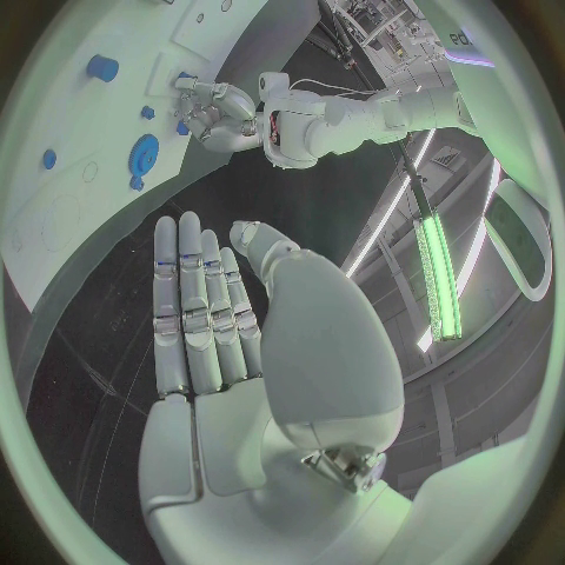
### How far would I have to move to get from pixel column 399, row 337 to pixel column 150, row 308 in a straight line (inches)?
102.6 inches

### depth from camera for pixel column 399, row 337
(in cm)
174.3 centimetres

